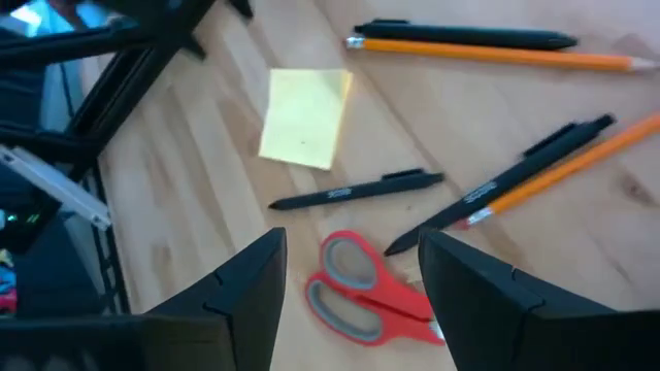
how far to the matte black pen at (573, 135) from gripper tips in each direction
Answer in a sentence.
Move 4.6 inches right, 0.7 inches up and 3.1 inches forward.
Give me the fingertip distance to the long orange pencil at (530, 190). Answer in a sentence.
I'd put it at 5.1 inches.
